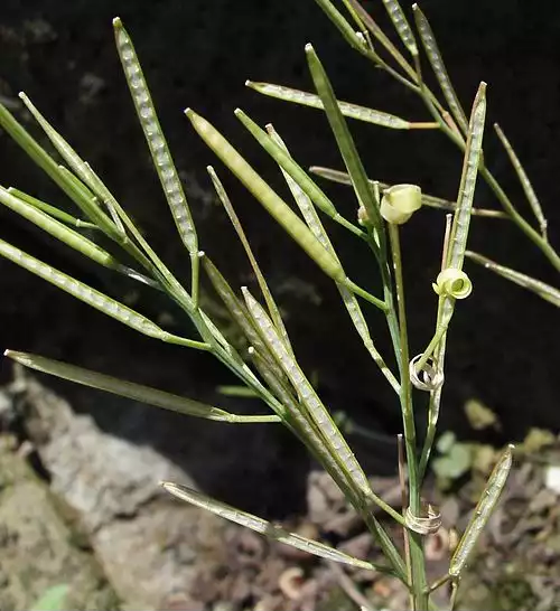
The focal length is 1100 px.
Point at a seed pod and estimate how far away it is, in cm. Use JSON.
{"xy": [268, 198], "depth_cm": 8.4}
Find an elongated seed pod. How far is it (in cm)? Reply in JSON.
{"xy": [327, 244], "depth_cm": 10.5}
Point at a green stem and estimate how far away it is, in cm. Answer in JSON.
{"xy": [365, 294], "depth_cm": 9.1}
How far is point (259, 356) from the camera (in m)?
0.097
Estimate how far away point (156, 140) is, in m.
0.093
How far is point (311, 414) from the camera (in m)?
0.096
